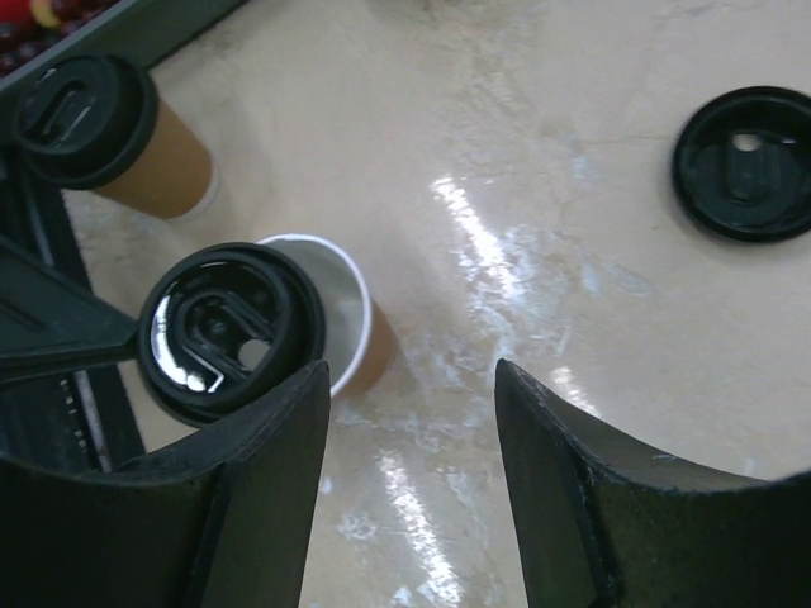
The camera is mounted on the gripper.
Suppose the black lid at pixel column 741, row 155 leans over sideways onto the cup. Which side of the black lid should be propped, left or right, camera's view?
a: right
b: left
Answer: b
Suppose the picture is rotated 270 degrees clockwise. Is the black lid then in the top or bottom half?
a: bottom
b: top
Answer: b
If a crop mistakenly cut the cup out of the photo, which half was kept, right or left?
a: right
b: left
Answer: a
